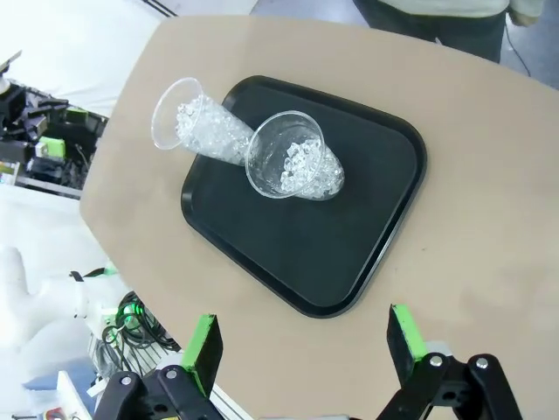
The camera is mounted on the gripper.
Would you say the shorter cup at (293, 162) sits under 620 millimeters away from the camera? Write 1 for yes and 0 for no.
1
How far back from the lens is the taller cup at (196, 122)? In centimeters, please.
34.4 centimeters
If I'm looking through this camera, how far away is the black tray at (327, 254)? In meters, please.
0.380 meters
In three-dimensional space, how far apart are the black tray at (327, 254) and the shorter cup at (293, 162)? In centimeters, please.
11.9 centimeters
